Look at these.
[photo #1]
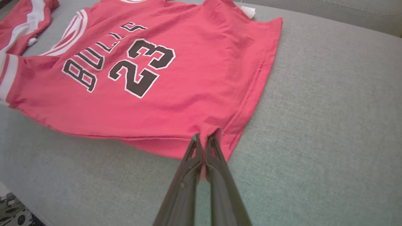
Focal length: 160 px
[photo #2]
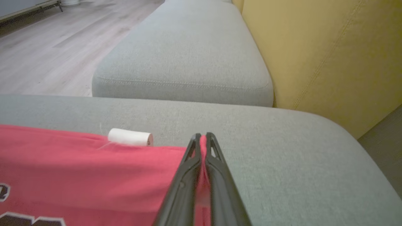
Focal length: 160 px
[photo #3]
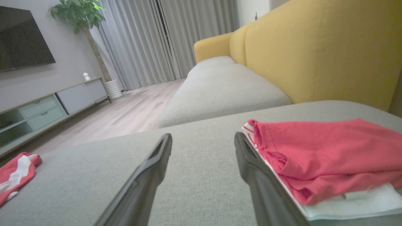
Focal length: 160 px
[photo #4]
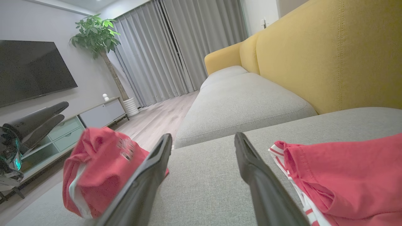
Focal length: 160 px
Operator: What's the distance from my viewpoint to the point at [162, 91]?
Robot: 3868 millimeters
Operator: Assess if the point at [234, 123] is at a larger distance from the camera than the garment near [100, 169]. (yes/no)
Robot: yes
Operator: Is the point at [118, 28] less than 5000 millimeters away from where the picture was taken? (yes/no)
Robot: yes
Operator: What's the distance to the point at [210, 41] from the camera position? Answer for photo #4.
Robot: 3307 millimeters
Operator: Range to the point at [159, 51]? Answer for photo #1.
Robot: 236 millimeters
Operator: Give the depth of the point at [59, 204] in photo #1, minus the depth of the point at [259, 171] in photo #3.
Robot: 111 millimeters
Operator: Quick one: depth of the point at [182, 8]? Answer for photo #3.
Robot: 3067 millimeters
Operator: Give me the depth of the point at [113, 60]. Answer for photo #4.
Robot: 3478 millimeters
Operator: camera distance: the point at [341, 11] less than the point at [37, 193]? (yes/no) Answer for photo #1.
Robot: no
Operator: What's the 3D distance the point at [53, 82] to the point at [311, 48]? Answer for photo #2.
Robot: 1352 millimeters
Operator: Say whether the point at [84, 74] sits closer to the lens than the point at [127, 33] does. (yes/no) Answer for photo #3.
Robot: yes
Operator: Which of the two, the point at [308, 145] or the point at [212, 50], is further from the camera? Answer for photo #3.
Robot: the point at [212, 50]
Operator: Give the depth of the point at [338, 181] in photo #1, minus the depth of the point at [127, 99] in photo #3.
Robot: -2701 millimeters
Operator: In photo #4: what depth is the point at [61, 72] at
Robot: 2225 millimeters
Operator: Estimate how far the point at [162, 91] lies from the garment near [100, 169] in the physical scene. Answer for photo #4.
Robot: 3824 millimeters
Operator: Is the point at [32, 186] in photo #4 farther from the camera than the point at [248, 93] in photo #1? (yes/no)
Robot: yes
